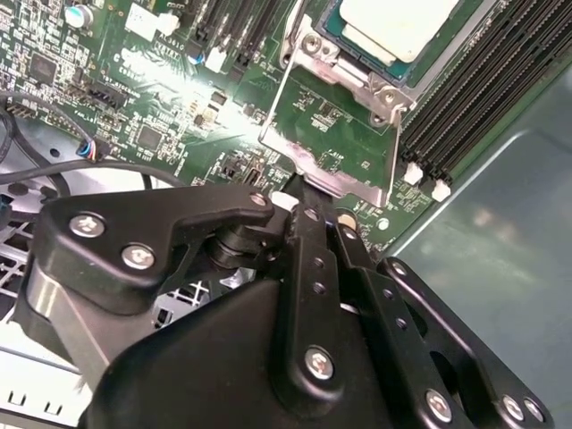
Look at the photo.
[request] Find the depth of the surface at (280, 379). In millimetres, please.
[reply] 60 millimetres
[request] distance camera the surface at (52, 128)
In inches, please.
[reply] 8 inches
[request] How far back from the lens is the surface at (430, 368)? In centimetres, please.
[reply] 7 centimetres
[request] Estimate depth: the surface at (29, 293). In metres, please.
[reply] 0.07 metres
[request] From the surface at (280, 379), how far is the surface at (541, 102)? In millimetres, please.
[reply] 196 millimetres
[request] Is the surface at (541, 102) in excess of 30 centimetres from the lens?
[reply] No
